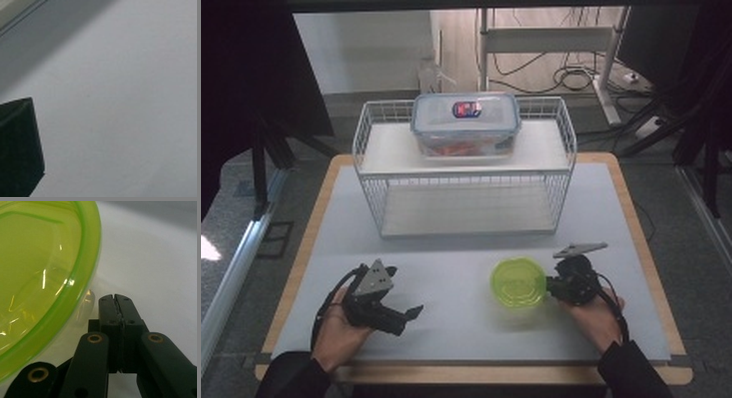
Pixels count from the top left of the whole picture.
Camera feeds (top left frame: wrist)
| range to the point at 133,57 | 193 millimetres |
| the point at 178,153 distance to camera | 151 millimetres |
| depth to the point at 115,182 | 150 millimetres |
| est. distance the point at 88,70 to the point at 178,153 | 74 millimetres |
